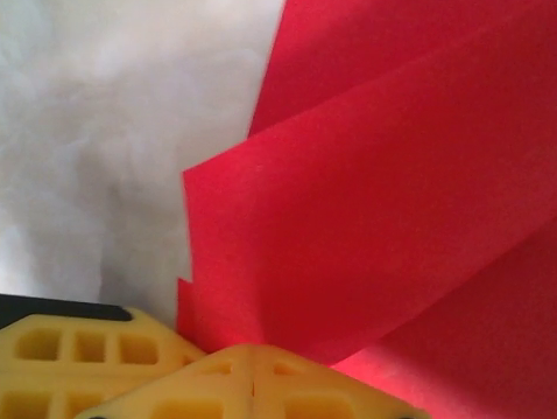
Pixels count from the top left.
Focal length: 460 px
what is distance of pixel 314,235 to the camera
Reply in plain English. Roughly 9.3 cm from the viewpoint.
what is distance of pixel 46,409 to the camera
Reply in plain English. Roughly 9.7 cm from the viewpoint.
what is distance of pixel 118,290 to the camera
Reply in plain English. Roughly 14.0 cm from the viewpoint.
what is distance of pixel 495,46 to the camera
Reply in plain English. Roughly 7.0 cm from the viewpoint.
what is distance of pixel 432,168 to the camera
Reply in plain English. Roughly 7.9 cm from the viewpoint.
